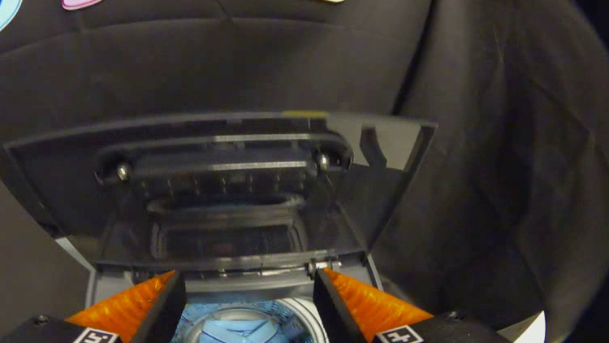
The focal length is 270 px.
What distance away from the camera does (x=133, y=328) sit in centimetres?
7.1

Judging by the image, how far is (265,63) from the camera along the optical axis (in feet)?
1.92

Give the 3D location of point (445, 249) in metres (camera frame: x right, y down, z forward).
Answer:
(0.464, 0.277, 0.734)

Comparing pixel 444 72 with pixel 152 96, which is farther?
pixel 444 72

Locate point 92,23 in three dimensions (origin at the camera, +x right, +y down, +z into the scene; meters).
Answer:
(-0.420, -0.368, 0.337)

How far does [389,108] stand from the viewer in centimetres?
82.8

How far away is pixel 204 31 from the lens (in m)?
0.47

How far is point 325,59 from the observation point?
0.63 metres

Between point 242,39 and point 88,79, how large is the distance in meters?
0.38

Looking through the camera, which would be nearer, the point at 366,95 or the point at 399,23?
the point at 399,23

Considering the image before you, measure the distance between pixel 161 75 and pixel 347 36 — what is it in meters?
0.47

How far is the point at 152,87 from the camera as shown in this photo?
0.52m

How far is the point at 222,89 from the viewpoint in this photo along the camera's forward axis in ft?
1.94

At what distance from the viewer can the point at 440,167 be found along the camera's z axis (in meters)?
0.72

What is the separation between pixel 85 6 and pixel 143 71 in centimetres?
24.2

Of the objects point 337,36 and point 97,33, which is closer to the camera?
point 97,33

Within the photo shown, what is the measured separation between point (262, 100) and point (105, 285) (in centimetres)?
58.4
